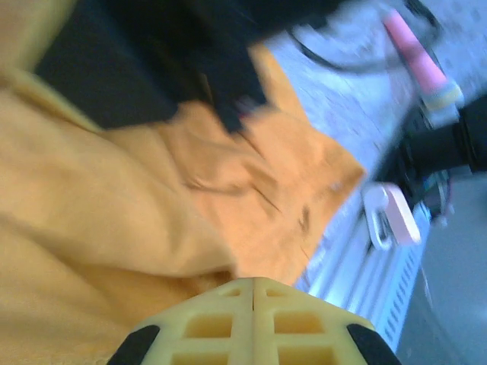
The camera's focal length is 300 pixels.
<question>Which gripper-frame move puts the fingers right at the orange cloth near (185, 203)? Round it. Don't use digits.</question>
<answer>Three centimetres left, then zero centimetres up, then five centimetres forward.</answer>
